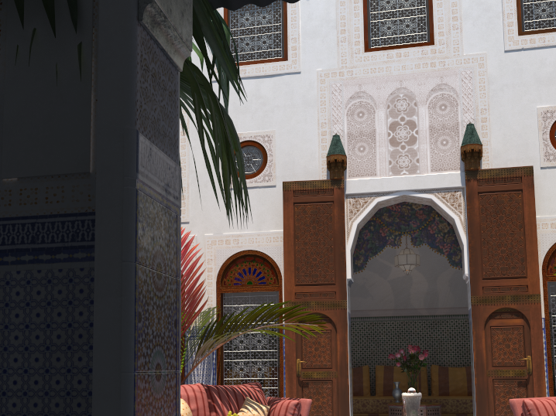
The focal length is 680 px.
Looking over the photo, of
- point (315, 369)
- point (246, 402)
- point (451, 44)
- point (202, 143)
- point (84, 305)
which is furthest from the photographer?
point (451, 44)

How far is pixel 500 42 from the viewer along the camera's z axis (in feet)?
21.2

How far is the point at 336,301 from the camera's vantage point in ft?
20.1

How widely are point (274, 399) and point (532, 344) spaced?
2.27 m

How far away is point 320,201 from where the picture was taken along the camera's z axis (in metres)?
6.36

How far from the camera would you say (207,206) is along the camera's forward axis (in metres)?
6.66

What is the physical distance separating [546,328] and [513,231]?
0.88 m

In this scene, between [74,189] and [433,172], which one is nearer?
[74,189]

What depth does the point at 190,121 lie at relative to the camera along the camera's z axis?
22.6 ft

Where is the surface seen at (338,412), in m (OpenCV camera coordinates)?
(0.54, 1.83, 5.90)

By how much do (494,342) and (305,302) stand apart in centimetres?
168

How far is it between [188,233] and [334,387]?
6.20 feet

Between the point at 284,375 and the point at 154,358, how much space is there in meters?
4.82

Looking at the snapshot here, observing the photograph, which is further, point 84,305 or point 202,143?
point 202,143

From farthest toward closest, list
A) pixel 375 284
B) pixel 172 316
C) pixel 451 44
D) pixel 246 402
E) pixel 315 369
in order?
1. pixel 375 284
2. pixel 451 44
3. pixel 315 369
4. pixel 246 402
5. pixel 172 316

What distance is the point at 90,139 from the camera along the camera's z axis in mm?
1812

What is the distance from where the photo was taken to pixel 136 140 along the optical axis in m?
1.47

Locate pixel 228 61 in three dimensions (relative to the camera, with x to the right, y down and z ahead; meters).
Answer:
(-0.17, -0.48, 2.33)

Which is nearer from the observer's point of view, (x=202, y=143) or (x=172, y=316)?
(x=172, y=316)

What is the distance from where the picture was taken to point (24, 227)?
5.88ft

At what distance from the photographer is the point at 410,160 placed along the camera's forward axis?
20.9ft

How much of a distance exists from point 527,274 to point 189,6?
4.83 metres

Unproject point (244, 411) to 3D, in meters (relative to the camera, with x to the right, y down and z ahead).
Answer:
(-0.26, 1.59, 5.14)
